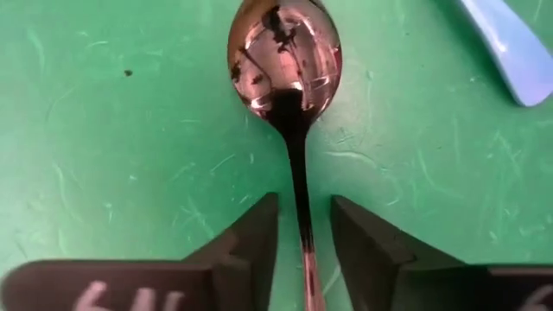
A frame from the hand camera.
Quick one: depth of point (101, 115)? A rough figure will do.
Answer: 0.10m
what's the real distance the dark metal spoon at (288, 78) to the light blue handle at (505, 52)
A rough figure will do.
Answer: 0.08m
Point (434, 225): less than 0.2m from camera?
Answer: yep
